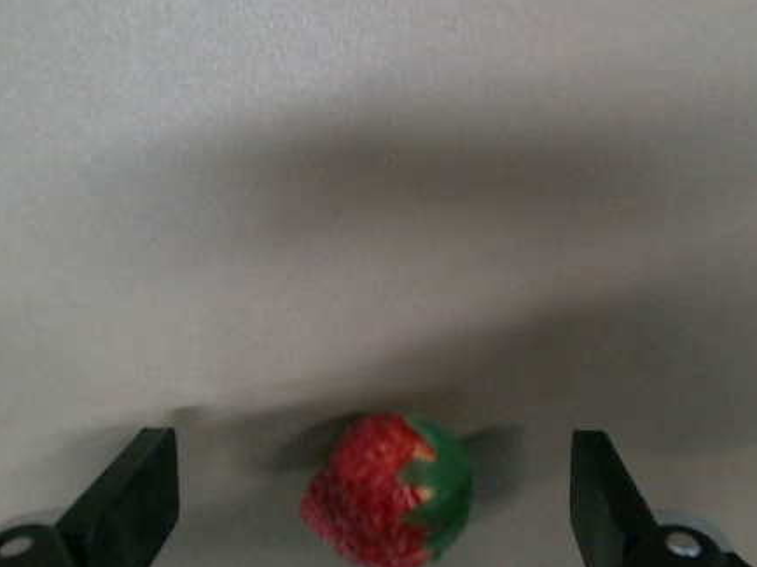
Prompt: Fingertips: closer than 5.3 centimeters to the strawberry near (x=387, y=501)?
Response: Yes

